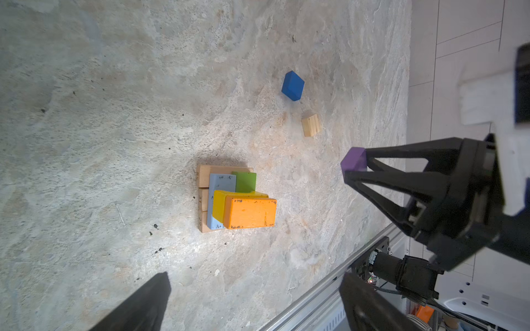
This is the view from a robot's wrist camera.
- Would 'it's to the left of the tower' be a correct hint for locating the purple cube near [354, 159] in this photo?
- No
- Which of the purple cube near [354, 159] or the tower would a right-to-left scan of the image pass over second?
- The tower
